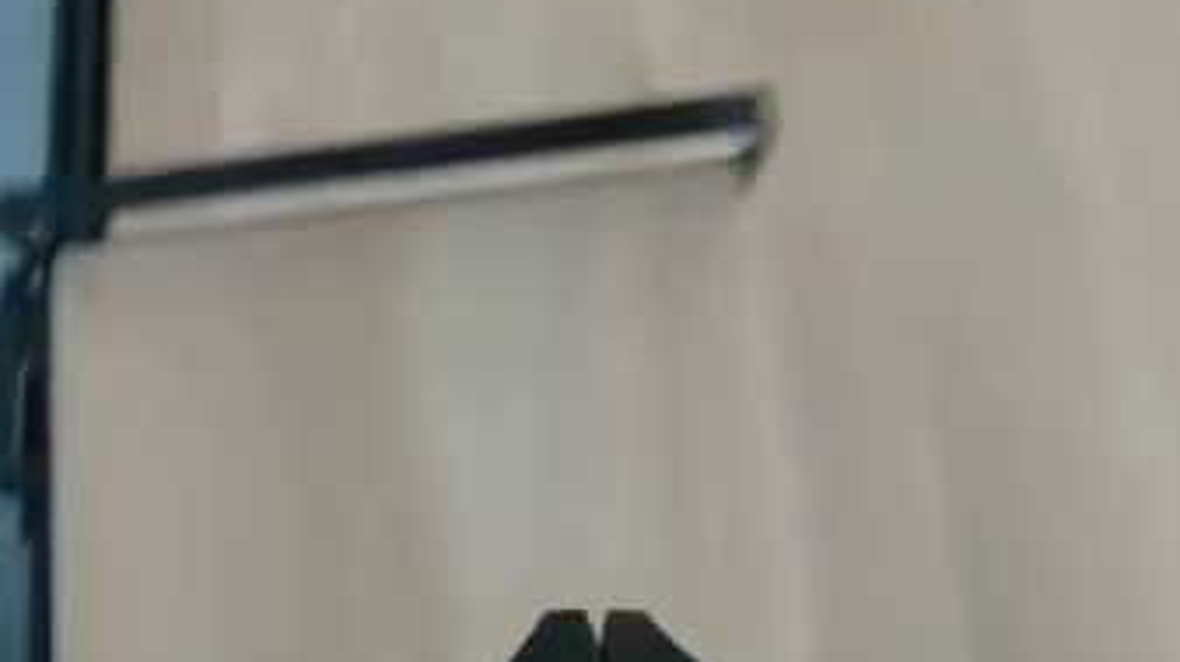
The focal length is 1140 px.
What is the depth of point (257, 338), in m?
0.317
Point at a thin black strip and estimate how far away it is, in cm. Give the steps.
Position in the image: (733, 113)
Opposite edges: (101, 191), (765, 117)
Span in pixels = sqrt((765 - 101)^2 + (191 - 117)^2) = 668 px
Actual span: about 17.2 cm
Depth = focal length * actual span / span in pixels = 1140 * 17.2 / 668 = 29.4 cm
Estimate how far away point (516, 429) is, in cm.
30.5
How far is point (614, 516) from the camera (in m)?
0.297
